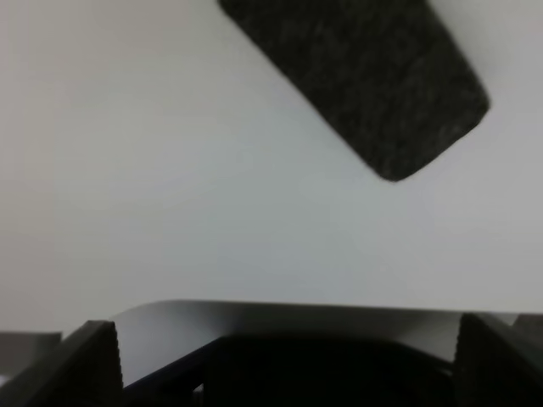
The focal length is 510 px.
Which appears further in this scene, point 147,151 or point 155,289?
point 155,289

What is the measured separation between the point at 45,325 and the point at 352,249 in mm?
167

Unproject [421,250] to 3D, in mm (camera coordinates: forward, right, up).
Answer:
(266, 77, -25)

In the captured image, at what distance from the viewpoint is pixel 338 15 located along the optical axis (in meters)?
0.172

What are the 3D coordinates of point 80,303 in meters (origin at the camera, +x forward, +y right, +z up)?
(0.270, -0.099, -0.053)

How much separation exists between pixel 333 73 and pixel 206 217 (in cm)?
9.7

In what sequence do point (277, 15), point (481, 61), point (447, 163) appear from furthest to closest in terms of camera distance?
1. point (447, 163)
2. point (481, 61)
3. point (277, 15)

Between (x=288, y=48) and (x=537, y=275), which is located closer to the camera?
(x=288, y=48)

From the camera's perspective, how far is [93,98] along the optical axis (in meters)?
0.206

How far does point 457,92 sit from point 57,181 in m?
0.167

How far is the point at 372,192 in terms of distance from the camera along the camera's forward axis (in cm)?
24.3

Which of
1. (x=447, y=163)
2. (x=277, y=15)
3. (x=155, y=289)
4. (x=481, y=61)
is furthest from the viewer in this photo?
(x=155, y=289)

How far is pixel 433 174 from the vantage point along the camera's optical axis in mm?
240

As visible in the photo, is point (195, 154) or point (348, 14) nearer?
point (348, 14)

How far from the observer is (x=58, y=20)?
0.187m

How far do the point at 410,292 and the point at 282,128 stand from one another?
125mm

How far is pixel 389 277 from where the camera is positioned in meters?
0.275

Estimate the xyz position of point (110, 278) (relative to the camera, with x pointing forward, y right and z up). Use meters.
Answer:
(0.261, -0.080, -0.039)

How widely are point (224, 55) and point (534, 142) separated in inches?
5.65

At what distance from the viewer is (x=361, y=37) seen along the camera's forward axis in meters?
0.176

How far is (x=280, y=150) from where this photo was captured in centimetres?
22.6

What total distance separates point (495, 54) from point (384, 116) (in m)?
0.056

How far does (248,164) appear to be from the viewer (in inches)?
9.00
